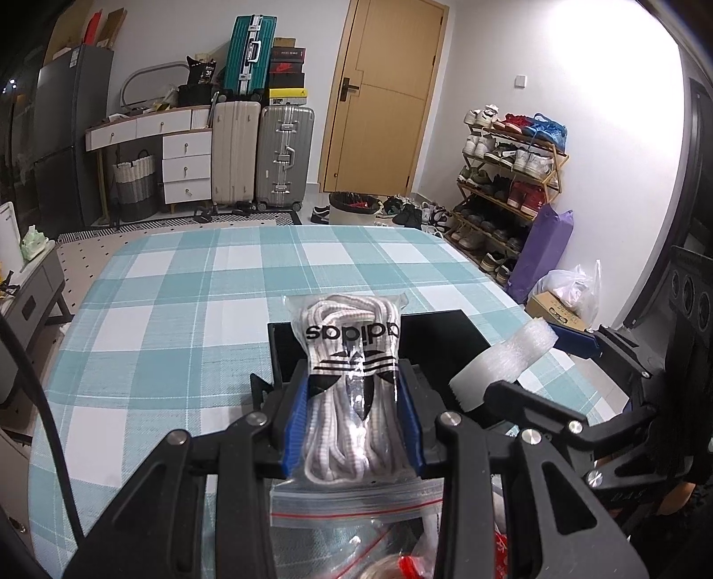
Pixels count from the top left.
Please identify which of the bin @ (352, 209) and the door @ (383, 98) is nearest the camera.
It's the bin.
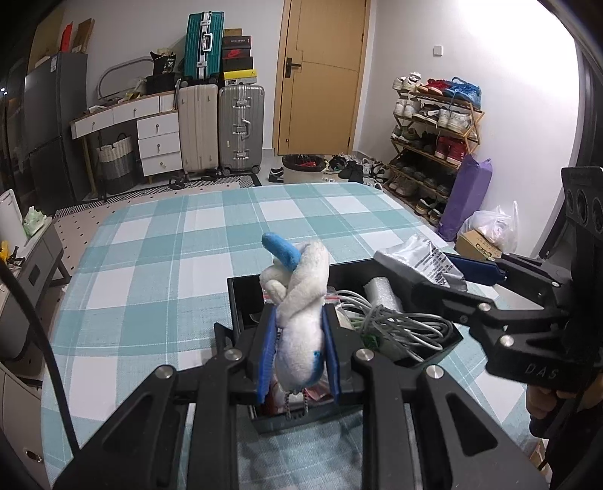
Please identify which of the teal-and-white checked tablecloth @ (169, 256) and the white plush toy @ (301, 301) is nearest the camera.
It's the white plush toy.
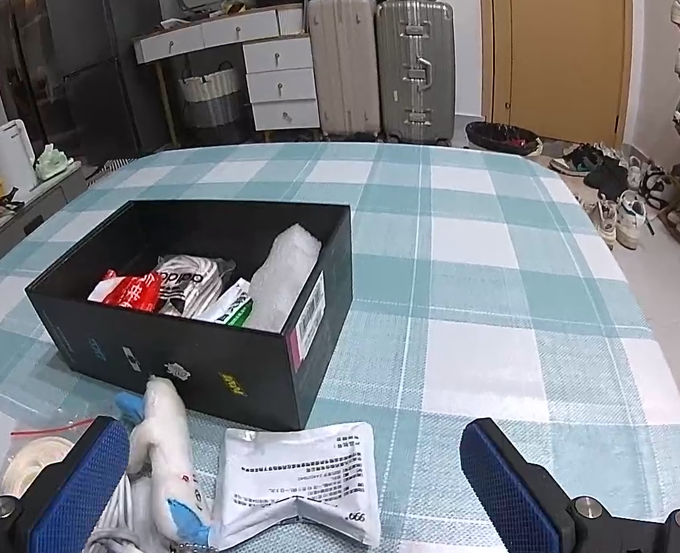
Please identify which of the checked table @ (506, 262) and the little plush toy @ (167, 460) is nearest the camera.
It's the little plush toy.
